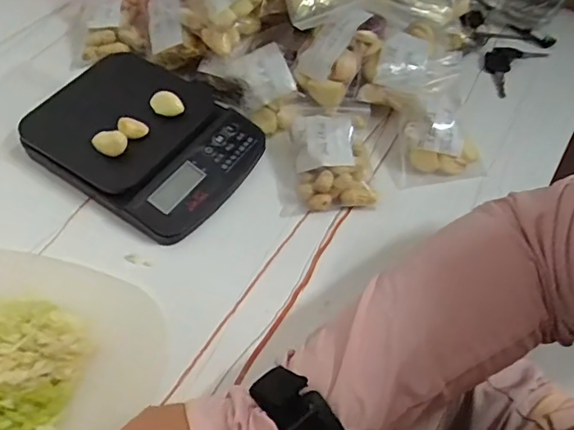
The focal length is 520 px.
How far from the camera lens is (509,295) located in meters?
0.318

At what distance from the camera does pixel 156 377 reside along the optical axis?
37.2cm

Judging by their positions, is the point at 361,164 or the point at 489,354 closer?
the point at 489,354

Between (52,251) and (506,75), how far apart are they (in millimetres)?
455

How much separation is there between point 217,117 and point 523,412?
0.397 m

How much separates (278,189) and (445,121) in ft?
0.515

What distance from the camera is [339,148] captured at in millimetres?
422

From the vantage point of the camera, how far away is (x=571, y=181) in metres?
0.336

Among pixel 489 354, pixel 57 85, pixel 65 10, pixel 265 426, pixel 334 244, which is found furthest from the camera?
pixel 65 10

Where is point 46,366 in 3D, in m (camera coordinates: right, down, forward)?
(-0.155, 0.097, 0.334)

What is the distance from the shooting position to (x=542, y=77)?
529mm

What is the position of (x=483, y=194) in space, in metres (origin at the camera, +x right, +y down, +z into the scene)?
(0.172, -0.018, 0.455)

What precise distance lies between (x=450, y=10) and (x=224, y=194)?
293 millimetres

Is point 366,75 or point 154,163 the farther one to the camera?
point 366,75

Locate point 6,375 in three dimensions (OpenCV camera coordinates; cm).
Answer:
(-17.2, 9.8, 31.9)

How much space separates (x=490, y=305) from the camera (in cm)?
31.8

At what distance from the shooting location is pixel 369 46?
45.1cm

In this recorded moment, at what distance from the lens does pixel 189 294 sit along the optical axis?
0.384 m

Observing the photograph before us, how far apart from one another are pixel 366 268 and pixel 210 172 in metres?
0.149

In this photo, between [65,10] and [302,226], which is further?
[65,10]

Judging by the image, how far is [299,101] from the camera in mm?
461

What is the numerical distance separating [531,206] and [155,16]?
1.240 ft

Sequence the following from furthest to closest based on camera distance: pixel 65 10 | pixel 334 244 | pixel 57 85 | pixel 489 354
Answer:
1. pixel 65 10
2. pixel 57 85
3. pixel 334 244
4. pixel 489 354
